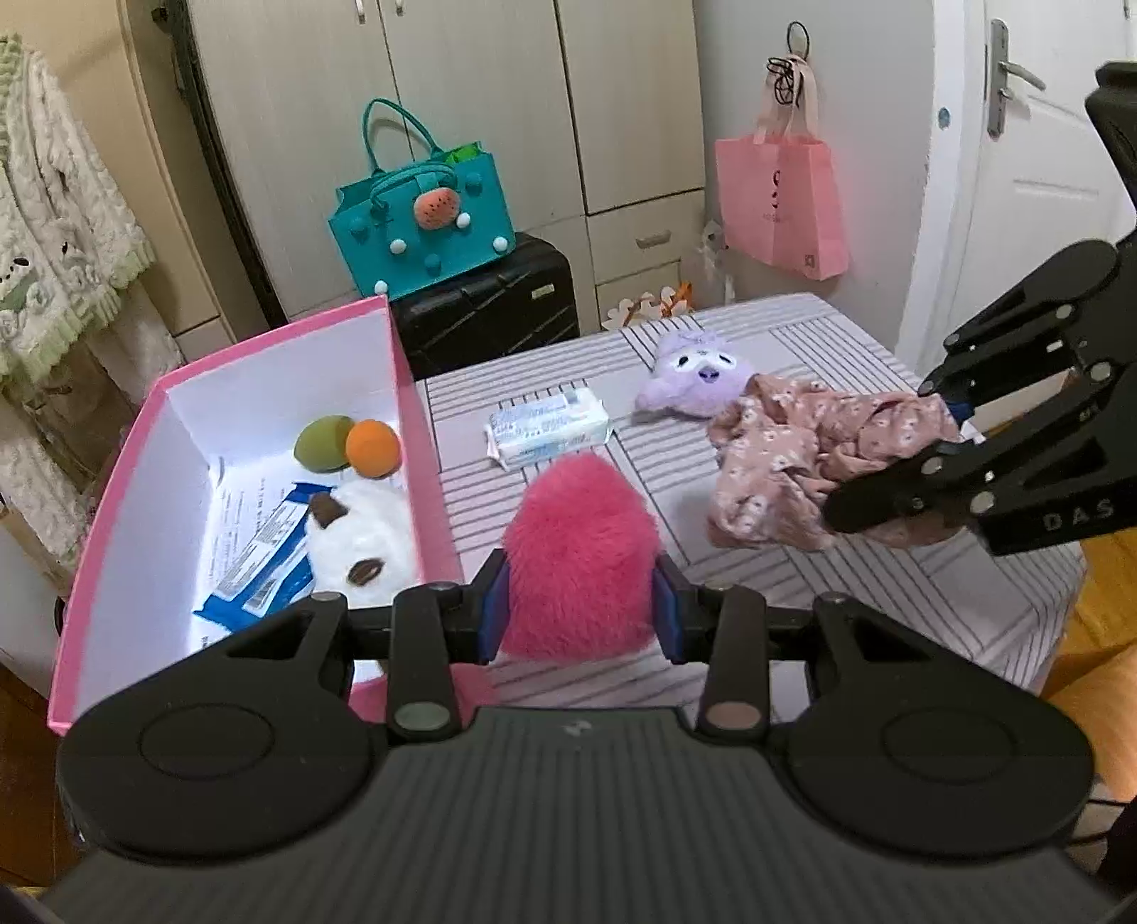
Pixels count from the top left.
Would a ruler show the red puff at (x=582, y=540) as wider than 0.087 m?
Nope

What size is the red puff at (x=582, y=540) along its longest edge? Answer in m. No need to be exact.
Around 0.06 m

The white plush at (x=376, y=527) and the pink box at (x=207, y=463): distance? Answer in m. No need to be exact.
Around 0.24 m

